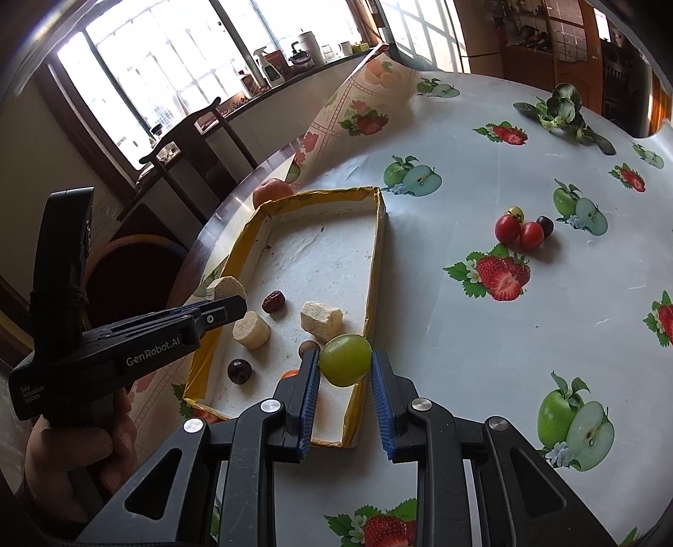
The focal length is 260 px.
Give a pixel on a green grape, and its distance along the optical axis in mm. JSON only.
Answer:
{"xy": [346, 359], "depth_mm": 120}

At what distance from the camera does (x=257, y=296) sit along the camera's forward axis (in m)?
0.33

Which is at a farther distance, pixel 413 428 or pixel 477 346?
pixel 477 346

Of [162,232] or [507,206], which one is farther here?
[162,232]

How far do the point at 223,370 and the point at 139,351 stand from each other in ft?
0.69

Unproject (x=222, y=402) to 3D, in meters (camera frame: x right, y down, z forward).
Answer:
(-0.138, 0.129, 0.253)

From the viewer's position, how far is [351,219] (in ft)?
1.12

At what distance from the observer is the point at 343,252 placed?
316mm

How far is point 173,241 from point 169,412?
111.0 cm

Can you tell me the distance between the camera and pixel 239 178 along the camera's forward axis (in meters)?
1.13

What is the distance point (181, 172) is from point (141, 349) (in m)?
1.21

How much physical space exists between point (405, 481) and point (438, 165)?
0.39 meters

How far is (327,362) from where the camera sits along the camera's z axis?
122 millimetres

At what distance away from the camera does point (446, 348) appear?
0.704 ft

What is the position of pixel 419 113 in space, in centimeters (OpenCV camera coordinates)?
(13.9, -32.4, 38.2)

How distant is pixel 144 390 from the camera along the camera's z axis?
238 millimetres

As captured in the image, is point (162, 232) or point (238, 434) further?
point (162, 232)

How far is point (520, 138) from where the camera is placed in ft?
0.96
